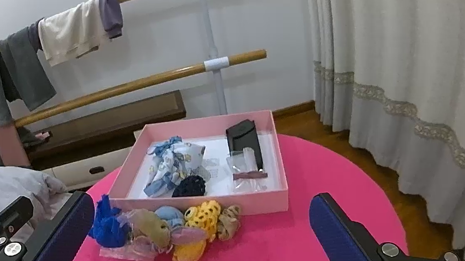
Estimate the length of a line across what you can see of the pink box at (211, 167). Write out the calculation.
True size ≈ 30.3 cm
Opposite edges: (116, 178), (282, 160)
Size in pixels = √((282 - 116)² + (178 - 160)²) = 167 px
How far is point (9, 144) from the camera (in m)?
1.246
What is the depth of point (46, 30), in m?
1.087
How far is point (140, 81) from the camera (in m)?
1.302
